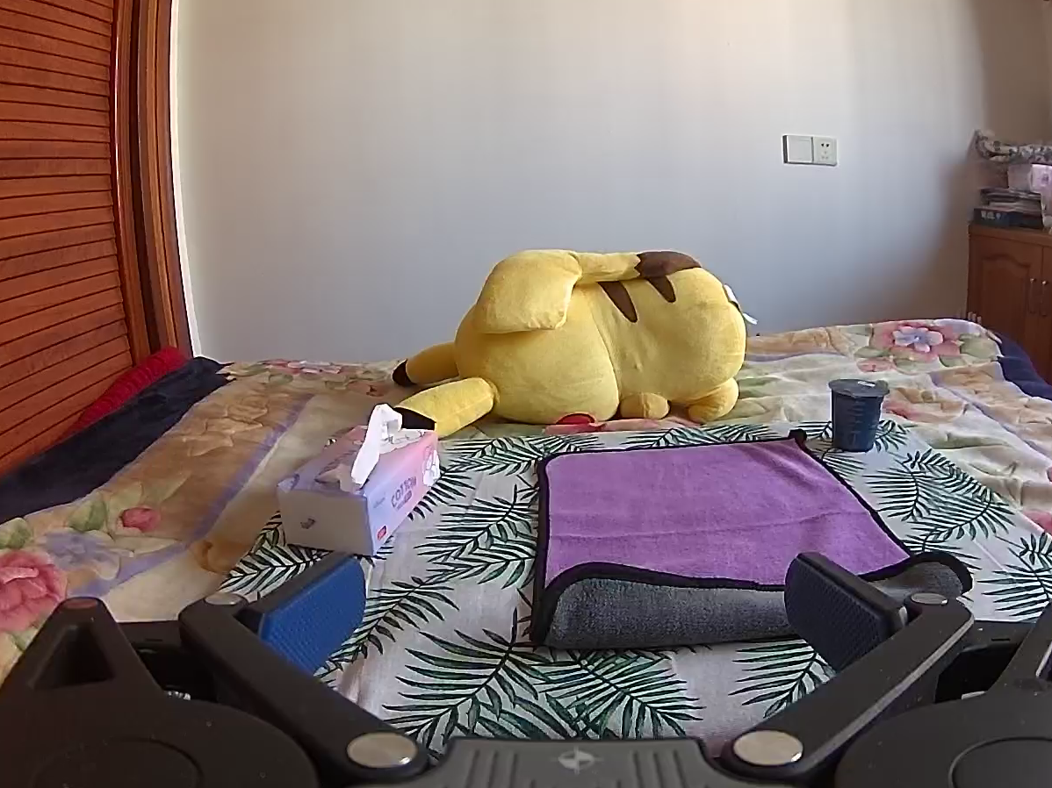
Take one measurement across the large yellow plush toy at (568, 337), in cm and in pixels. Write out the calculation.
Actual span ≈ 20.0 cm
Endpoints: (564, 251), (573, 415)
Span in pixels = √((573 - 564)² + (415 - 251)²) = 164 px
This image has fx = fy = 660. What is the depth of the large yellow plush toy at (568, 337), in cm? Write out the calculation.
Depth = focal length · actual span / span in pixels = 660 · 20.0 / 164 = 80.5 cm
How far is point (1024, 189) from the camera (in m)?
1.44
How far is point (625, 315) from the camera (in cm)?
78.7
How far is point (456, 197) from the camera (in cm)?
163.2
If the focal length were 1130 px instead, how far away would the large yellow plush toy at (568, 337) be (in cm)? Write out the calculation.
Depth = focal length · actual span / span in pixels = 1130 · 20.0 / 164 = 137.8 cm
